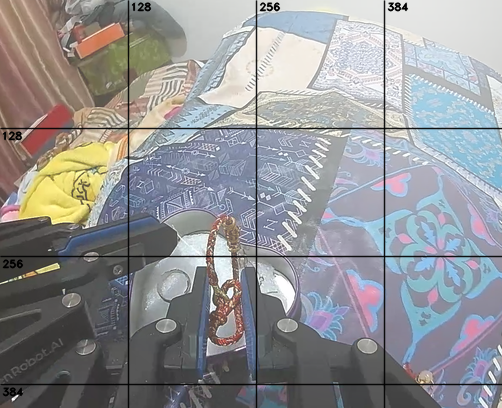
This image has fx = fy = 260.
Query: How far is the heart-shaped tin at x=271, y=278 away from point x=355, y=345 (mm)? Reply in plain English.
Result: Going straight from the heart-shaped tin at x=271, y=278 to point x=355, y=345 covers 77 mm.
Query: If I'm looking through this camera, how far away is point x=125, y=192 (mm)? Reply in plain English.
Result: From the lens, point x=125, y=192 is about 239 mm away.
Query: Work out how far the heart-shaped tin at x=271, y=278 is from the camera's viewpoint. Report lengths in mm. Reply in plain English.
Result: From the viewpoint of this photo, the heart-shaped tin at x=271, y=278 is 141 mm away.
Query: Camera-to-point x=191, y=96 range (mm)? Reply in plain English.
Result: The distance between the lens and point x=191, y=96 is 465 mm.
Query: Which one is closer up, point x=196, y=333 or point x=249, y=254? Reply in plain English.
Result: Of the two, point x=196, y=333 and point x=249, y=254, the one nearest the camera is point x=196, y=333.
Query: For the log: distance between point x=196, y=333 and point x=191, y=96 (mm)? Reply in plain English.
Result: Point x=191, y=96 lies at a distance from point x=196, y=333 of about 475 mm.
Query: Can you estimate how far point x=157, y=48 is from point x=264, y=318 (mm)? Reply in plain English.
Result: The Euclidean distance from point x=264, y=318 to point x=157, y=48 measures 1732 mm.
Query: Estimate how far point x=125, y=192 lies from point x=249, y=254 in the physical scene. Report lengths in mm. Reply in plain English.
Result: The Euclidean distance from point x=249, y=254 to point x=125, y=192 measures 158 mm.
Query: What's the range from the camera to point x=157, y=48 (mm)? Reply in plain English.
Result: Point x=157, y=48 lies at roughly 1353 mm from the camera.
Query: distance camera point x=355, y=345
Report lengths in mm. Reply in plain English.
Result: The range from the camera to point x=355, y=345 is 68 mm.
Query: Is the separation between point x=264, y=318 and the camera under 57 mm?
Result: No
